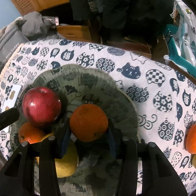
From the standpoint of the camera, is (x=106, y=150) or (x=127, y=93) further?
(x=127, y=93)

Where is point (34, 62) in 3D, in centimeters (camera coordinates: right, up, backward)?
(-19.6, 11.3, -22.7)

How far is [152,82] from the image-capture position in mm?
151

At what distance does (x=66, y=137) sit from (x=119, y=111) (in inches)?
3.89

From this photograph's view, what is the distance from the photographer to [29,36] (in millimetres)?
401

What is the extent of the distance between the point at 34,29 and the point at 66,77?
570 mm

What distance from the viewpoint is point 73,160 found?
0.10 metres

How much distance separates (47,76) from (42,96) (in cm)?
10.0

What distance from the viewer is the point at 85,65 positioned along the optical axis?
0.19 metres

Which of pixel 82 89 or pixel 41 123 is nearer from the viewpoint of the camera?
pixel 41 123

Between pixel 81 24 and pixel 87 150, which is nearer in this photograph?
pixel 87 150

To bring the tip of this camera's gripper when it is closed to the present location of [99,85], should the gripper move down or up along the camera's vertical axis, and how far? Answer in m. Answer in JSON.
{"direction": "up", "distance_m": 0.059}

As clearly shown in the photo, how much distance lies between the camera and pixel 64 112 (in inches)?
6.96

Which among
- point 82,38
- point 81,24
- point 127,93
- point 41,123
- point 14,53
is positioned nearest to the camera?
point 41,123

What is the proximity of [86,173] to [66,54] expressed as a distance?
0.26m

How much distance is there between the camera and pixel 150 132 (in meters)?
0.12

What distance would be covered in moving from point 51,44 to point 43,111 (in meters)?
0.22

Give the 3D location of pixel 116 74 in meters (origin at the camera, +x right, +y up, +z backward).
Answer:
(0.036, 0.046, -0.177)

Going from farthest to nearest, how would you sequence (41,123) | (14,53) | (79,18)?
(79,18), (14,53), (41,123)

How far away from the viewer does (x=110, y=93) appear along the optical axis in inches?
6.59

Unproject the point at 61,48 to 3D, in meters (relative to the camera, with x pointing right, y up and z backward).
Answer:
(-0.096, 0.136, -0.212)

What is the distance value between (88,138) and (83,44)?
0.684 feet

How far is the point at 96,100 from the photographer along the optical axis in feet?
0.57

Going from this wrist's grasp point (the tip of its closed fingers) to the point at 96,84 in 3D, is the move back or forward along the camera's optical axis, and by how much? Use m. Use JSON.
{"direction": "forward", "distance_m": 0.050}

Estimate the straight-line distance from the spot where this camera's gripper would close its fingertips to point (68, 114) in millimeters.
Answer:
64

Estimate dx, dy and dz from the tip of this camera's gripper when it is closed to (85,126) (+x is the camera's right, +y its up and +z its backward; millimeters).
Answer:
(0, 7, 39)

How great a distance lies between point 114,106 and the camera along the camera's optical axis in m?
0.16
